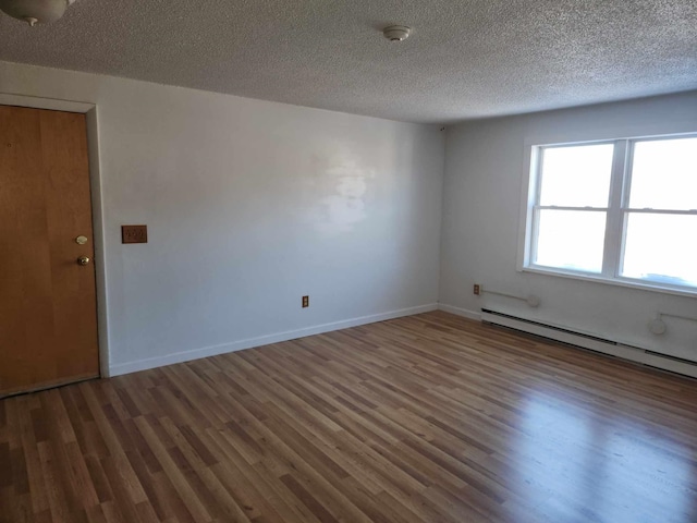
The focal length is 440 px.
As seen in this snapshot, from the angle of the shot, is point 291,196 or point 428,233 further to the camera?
point 428,233

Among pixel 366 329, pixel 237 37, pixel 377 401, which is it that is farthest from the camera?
pixel 366 329

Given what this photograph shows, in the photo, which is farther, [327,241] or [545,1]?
[327,241]

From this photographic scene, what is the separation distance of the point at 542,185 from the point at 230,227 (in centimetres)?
325

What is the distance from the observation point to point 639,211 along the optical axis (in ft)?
12.9

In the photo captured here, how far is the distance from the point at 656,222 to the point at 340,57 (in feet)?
10.2

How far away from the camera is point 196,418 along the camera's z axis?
9.46 ft

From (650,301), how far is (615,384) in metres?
0.90

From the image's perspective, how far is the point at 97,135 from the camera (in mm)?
3285

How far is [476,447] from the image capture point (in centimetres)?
259

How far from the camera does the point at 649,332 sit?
3.90 m

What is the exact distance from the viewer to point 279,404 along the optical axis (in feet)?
10.2

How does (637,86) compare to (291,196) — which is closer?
(637,86)

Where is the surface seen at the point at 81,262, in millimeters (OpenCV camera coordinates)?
(-2014, 4, 3336)

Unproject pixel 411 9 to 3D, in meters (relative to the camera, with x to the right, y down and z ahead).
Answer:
(0.29, -1.16, 2.03)

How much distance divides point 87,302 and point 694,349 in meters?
4.88

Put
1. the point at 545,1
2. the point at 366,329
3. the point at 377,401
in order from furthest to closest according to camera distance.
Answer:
the point at 366,329 → the point at 377,401 → the point at 545,1

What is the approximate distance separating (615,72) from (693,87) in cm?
92

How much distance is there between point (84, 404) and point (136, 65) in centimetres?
235

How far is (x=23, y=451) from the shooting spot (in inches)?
97.3

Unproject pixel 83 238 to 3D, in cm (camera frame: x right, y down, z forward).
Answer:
(-200, -18, 333)

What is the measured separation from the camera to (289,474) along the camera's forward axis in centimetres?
232

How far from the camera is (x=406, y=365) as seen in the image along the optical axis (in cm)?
385
